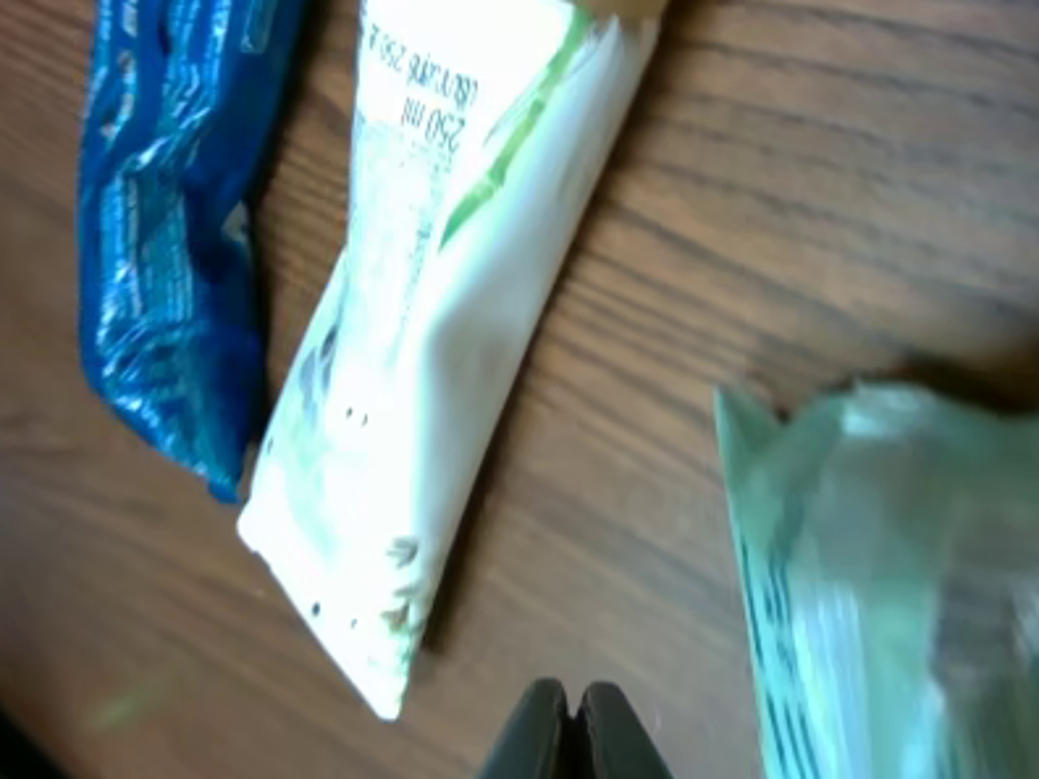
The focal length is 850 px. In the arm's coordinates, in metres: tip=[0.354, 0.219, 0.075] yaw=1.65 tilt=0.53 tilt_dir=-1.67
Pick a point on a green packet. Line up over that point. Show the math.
Green packet: at (958, 536)
Spot straight below the gripper: (734, 538)
Gap right in the image: about 0.033 m
Gap up in the image: about 0.010 m
Image right, in the arm's axes = (cos(yaw), sin(yaw)) = (cos(1.65), sin(1.65)) = (-0.079, 0.997)
Image up, in the arm's axes = (-sin(yaw), cos(yaw)) = (-0.997, -0.079)
Move = gap right * image right + gap up * image up = 0.033 * (-0.079, 0.997) + 0.010 * (-0.997, -0.079) = (-0.013, 0.032) m
Goal = tip + move = (0.354, 0.219) + (-0.013, 0.032) = (0.341, 0.251) m
Length of the move = sqrt((-0.013)^2 + 0.032^2) = 0.035 m
Already lined up (within 0.02 m)? 0.035 >= 0.02, so no
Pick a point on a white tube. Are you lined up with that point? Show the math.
White tube: at (499, 69)
Spot straight below the gripper: (734, 538)
Gap right in the image: about -0.038 m
Gap up in the image: about 0.070 m
Image right, in the arm's axes = (cos(yaw), sin(yaw)) = (cos(1.65), sin(1.65)) = (-0.079, 0.997)
Image up, in the arm's axes = (-sin(yaw), cos(yaw)) = (-0.997, -0.079)
Move = gap right * image right + gap up * image up = -0.038 * (-0.079, 0.997) + 0.070 * (-0.997, -0.079) = (-0.067, -0.043) m
Goal = tip + move = (0.354, 0.219) + (-0.067, -0.043) = (0.287, 0.176) m
Length of the move = sqrt((-0.067)^2 + (-0.043)^2) = 0.080 m
Lined up (within 0.02 m)? 0.080 >= 0.02, so no
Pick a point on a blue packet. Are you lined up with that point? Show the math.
Blue packet: at (200, 3)
Spot straight below the gripper: (734, 538)
Gap right in the image: about -0.124 m
Gap up in the image: about 0.086 m
Image right, in the arm's axes = (cos(yaw), sin(yaw)) = (cos(1.65), sin(1.65)) = (-0.079, 0.997)
Image up, in the arm's axes = (-sin(yaw), cos(yaw)) = (-0.997, -0.079)
Move = gap right * image right + gap up * image up = -0.124 * (-0.079, 0.997) + 0.086 * (-0.997, -0.079) = (-0.076, -0.130) m
Goal = tip + move = (0.354, 0.219) + (-0.076, -0.130) = (0.278, 0.089) m
Length of the move = sqrt((-0.076)^2 + (-0.130)^2) = 0.151 m
Lined up (within 0.02 m)? 0.151 >= 0.02, so no
